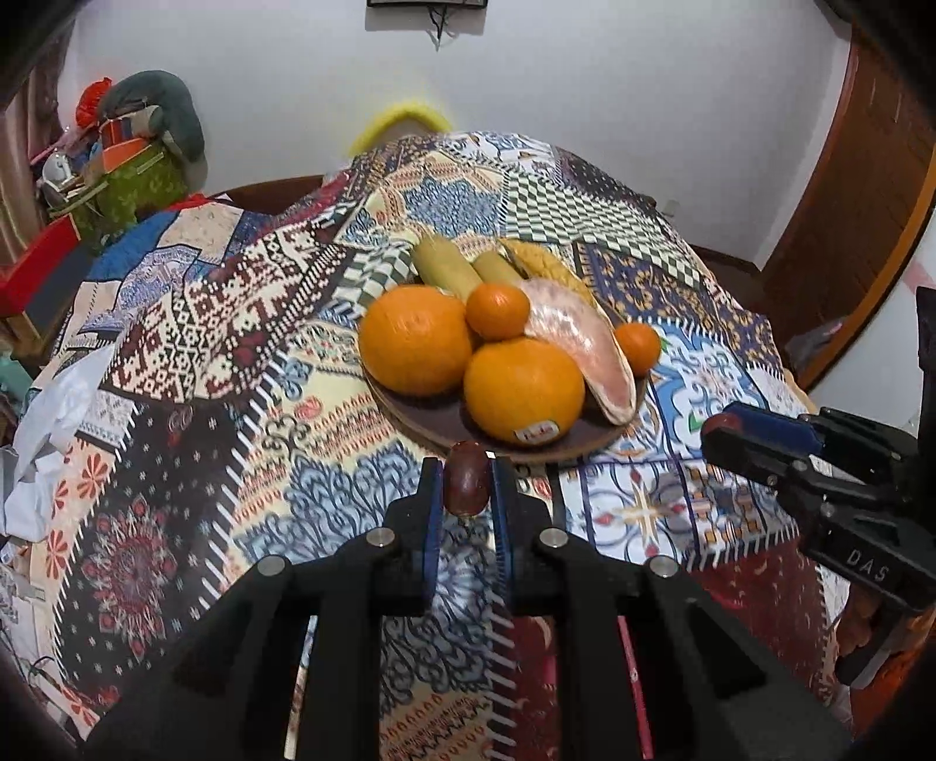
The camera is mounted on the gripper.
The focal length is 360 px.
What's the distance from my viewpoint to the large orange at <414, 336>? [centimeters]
17.5

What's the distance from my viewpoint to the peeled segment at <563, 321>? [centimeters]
19.9

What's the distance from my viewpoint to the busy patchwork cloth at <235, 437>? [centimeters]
16.1

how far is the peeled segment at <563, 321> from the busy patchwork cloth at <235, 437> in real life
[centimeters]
19.3

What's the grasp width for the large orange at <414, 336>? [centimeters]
5.8

